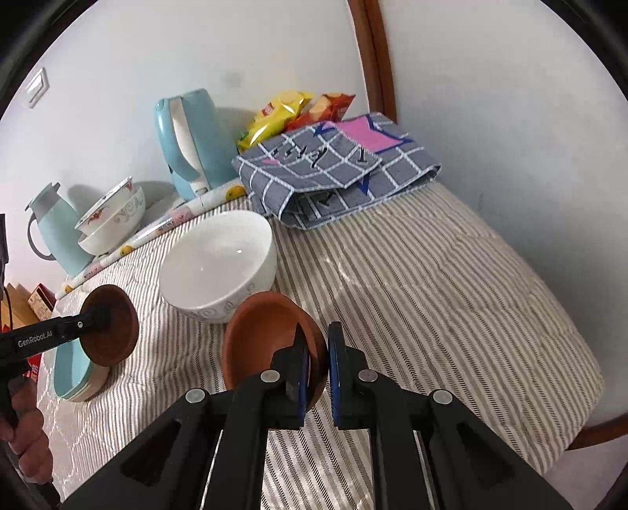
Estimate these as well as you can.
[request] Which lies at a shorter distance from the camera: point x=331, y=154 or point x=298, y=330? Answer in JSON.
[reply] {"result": "point x=298, y=330"}
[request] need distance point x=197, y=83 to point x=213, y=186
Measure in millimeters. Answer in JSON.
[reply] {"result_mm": 265}
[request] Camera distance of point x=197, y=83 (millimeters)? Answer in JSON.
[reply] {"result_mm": 359}
